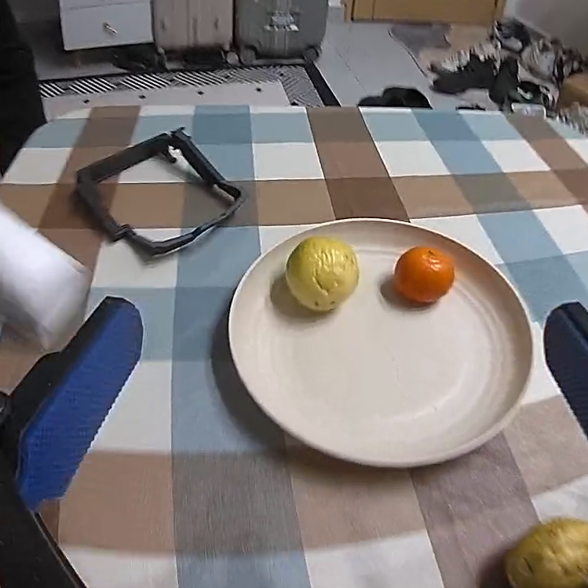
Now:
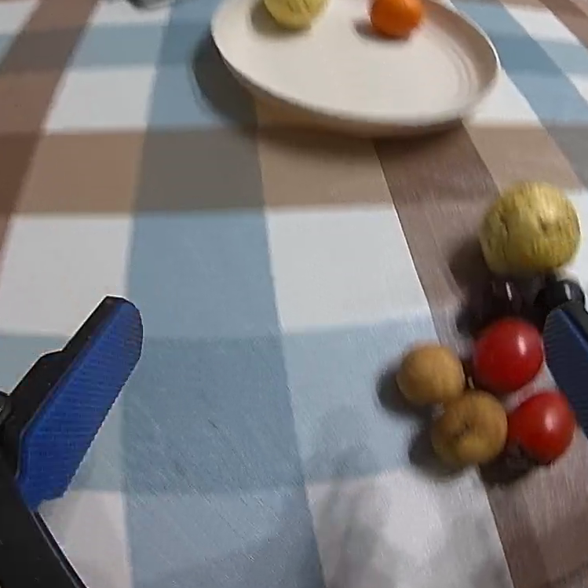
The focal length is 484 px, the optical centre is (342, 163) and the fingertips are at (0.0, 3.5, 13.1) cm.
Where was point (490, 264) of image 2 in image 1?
out of view
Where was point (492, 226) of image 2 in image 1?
[518, 568]
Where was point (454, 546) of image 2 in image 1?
out of view
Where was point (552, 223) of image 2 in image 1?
[573, 566]
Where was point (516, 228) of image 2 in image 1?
[540, 572]
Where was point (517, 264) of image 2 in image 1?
out of view
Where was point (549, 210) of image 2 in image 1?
[571, 553]
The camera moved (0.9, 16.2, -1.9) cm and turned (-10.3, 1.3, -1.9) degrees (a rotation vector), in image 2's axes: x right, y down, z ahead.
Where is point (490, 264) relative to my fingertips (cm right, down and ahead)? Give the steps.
In image 1: out of view, so can't triangulate
Depth by eye ~ 24.9 cm
Right of the camera ~ 8.0 cm
Down from the camera ~ 5.5 cm
Offset = (right, down, depth) - fingertips = (8.0, 5.5, 24.9) - (0.0, 3.5, 13.1) = (8.0, 2.0, 11.8) cm
If I closed now, would that point be between the fingertips? no
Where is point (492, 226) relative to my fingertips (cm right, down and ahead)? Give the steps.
In image 1: (518, 568)
Lens distortion: too large to triangulate
Depth by eye ~ 24.5 cm
Right of the camera ~ 7.9 cm
Down from the camera ~ 3.3 cm
Offset = (right, down, depth) - fingertips = (7.9, 3.3, 24.5) - (0.0, 3.5, 13.1) = (7.9, -0.2, 11.4) cm
If I closed now, would that point be between the fingertips? no
